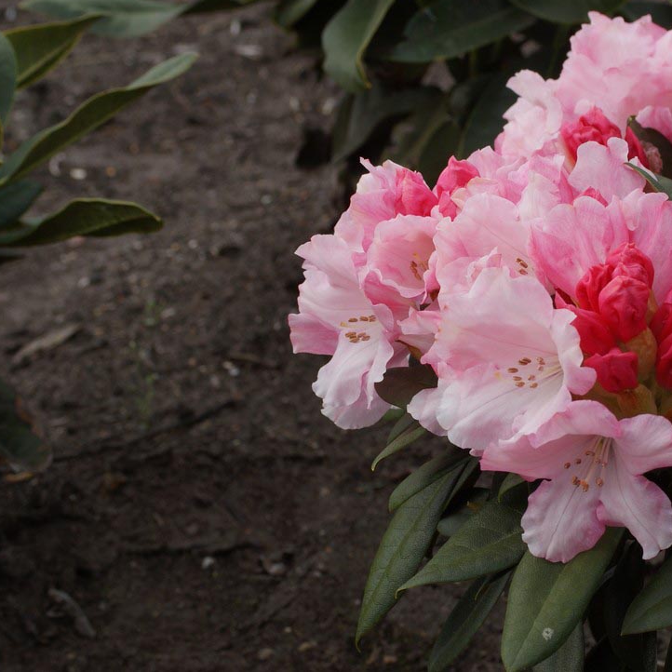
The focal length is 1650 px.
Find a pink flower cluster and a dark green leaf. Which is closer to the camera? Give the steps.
Pink flower cluster: pixel (530, 325), depth ≈ 43.1 cm
Dark green leaf: pixel (404, 549), depth ≈ 49.2 cm
Depths: 43.1 < 49.2
Closer to the camera: pink flower cluster
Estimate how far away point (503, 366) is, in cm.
44.3
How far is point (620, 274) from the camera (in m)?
0.428
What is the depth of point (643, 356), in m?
0.439
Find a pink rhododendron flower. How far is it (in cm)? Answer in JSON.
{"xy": [591, 478], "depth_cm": 44.5}
